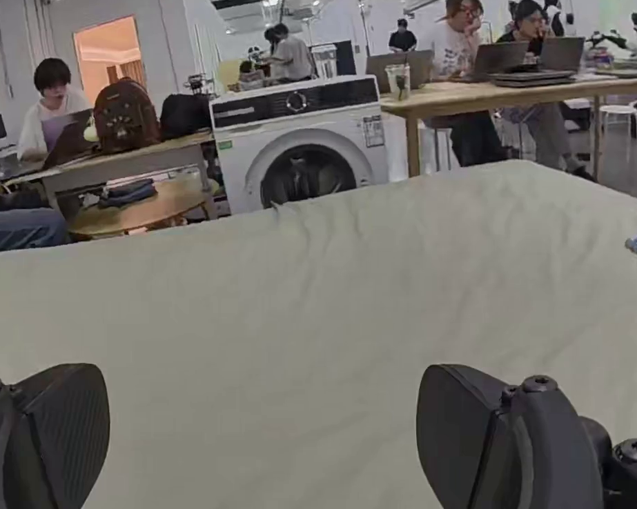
(1) Estimate how far from the lens the point at (143, 101) is.
Solution: about 1.25 meters
(2) what depth is the point at (412, 385) at
Solution: about 0.39 meters
(3) For the point at (366, 138) and the point at (459, 117), whose distance to the camera is larger?
Solution: the point at (459, 117)
(4) Is the point at (34, 138) in front of the point at (59, 281), as seen from the camera?
Solution: no
(5) If I'm looking through this camera, how far away is the point at (233, 350)?
Solution: about 0.48 meters
(6) How far is it from the point at (34, 138) over to the point at (366, 138)?
Solution: about 1.72 meters
